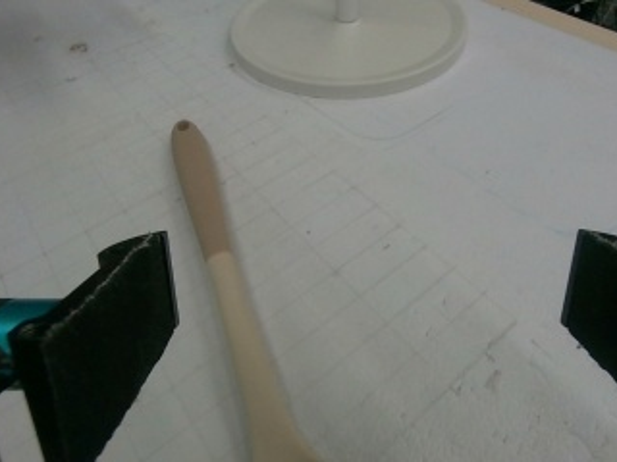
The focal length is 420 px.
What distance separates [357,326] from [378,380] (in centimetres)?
2.8

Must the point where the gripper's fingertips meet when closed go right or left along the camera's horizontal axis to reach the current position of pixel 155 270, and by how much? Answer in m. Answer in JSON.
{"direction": "left", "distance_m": 0.043}

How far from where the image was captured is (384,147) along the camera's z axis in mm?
281

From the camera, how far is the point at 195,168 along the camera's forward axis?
0.265 m

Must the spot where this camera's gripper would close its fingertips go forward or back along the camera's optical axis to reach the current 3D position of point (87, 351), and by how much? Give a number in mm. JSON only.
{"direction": "back", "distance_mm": 49}

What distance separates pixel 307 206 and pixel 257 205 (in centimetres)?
3.1

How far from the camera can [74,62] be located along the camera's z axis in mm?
378

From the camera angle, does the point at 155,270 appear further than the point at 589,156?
No

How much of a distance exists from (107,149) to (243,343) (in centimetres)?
18.6

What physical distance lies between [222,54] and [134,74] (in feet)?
0.250

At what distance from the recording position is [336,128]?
29.6cm

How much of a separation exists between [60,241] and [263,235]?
0.118 metres

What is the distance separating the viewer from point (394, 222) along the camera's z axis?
9.48 inches

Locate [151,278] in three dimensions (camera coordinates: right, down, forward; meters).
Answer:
(-0.030, 0.009, 0.082)

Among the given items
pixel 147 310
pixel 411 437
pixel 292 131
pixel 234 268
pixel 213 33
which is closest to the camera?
pixel 147 310

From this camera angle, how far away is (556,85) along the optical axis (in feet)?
1.005

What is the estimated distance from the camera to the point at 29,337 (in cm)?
5.5

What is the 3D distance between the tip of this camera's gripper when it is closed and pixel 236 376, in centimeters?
10.5

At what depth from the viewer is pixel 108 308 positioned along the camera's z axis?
69 mm

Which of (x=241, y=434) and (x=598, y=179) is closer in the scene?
(x=241, y=434)

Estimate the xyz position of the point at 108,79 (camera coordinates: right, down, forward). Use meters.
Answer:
(-0.167, -0.127, 0.355)

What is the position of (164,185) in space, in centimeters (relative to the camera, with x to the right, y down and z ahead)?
(-9.0, -2.9, 26.8)

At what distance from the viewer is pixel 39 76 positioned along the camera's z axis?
368 millimetres

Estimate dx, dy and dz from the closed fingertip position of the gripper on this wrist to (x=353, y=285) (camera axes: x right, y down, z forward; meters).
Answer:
(0.011, 0.022, 0.105)

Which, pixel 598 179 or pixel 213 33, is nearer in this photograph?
pixel 598 179

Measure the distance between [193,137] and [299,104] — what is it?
0.274 feet

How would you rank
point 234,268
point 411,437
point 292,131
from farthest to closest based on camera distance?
point 292,131 > point 234,268 > point 411,437
